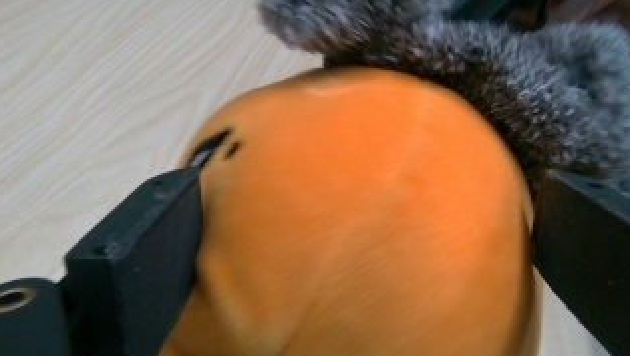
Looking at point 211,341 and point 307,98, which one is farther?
point 307,98

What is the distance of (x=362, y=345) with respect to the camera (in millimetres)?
89

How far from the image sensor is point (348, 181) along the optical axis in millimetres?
95

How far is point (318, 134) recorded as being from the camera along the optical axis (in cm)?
10.2

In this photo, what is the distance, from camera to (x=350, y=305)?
0.090m

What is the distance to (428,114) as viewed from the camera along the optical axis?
0.101m

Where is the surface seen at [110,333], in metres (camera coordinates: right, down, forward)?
(-0.030, 0.023, 0.065)

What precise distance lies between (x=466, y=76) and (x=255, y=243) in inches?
2.60

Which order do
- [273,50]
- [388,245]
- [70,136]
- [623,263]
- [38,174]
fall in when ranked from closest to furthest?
1. [623,263]
2. [388,245]
3. [38,174]
4. [70,136]
5. [273,50]

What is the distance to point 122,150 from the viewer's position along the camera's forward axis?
24.2 cm

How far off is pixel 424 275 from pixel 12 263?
18.1cm

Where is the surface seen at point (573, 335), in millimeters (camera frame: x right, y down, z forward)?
(112, 68, 184)

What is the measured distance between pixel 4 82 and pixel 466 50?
0.293 meters

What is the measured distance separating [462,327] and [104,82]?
27.3 centimetres

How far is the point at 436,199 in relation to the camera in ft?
0.312

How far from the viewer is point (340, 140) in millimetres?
100

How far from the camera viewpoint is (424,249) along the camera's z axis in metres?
0.092

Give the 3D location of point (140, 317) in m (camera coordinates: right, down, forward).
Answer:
(-0.027, 0.022, 0.068)

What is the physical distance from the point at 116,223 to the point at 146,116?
0.688 ft

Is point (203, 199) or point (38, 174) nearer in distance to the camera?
point (203, 199)

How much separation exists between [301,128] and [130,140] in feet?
0.577

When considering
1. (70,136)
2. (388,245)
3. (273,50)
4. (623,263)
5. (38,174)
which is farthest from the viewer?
(273,50)

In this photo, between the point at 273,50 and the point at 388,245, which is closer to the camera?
the point at 388,245
